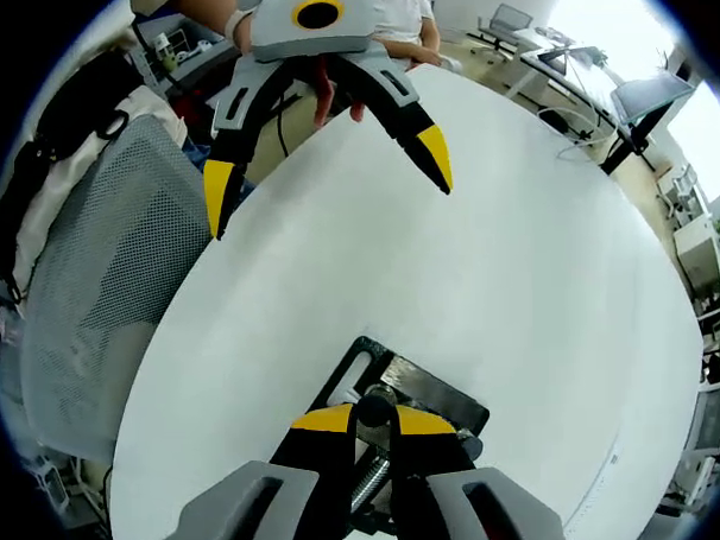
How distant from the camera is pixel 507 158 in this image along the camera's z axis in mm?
285

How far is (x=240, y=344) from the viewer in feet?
0.665

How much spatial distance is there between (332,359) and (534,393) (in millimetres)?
202

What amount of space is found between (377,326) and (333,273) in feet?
0.202

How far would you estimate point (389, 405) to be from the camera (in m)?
0.114

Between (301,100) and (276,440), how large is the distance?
6.251 feet

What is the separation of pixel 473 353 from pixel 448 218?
0.136 metres

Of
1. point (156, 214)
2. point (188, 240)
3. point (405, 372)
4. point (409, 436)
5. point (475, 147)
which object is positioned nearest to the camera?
point (409, 436)

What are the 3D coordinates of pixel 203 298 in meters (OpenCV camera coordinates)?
(-0.157, 0.026, 0.217)

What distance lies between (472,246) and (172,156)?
316 mm

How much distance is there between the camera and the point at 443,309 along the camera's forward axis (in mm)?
214

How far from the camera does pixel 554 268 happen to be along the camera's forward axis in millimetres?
229

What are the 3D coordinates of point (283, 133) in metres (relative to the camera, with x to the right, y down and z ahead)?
(-0.470, -0.841, 1.330)

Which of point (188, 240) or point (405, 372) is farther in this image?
point (188, 240)

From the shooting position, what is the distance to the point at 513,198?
25.9 centimetres

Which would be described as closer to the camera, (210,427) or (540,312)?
(210,427)

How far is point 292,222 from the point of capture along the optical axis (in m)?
0.244

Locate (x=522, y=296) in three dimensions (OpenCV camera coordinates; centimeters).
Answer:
(16.5, 2.4, 21.8)

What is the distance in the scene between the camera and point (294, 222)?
24.4cm

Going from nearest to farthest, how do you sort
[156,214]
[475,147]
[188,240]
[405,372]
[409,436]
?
[409,436], [405,372], [156,214], [188,240], [475,147]

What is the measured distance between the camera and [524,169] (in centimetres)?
28.0

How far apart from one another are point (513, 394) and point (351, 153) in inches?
12.32

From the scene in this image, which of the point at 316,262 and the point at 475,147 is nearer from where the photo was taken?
the point at 316,262
